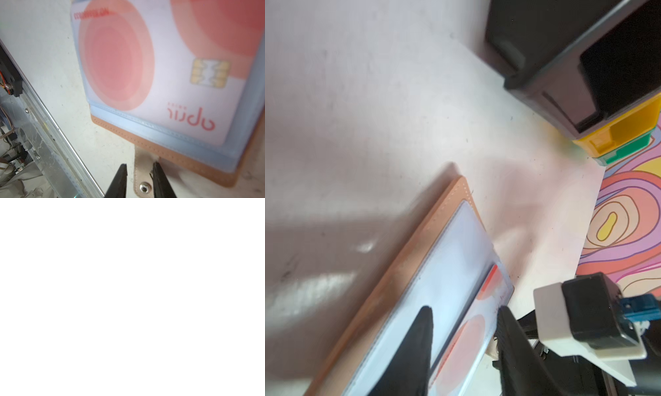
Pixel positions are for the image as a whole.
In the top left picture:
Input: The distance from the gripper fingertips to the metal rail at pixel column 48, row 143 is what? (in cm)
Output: Something like 24.9 centimeters.
